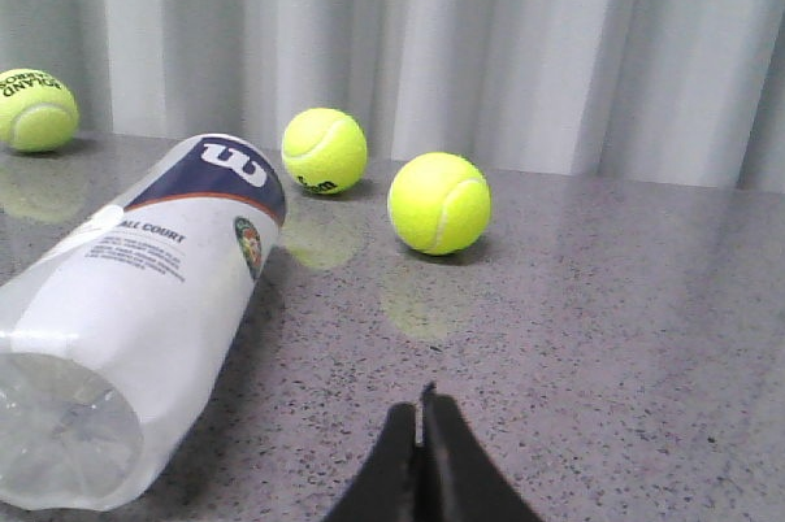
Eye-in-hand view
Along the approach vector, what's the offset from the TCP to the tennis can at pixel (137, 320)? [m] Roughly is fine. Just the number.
0.08
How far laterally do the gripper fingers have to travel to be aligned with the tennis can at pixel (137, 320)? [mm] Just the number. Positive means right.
-87
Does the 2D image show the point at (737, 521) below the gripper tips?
yes
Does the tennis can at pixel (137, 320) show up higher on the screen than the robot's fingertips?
yes
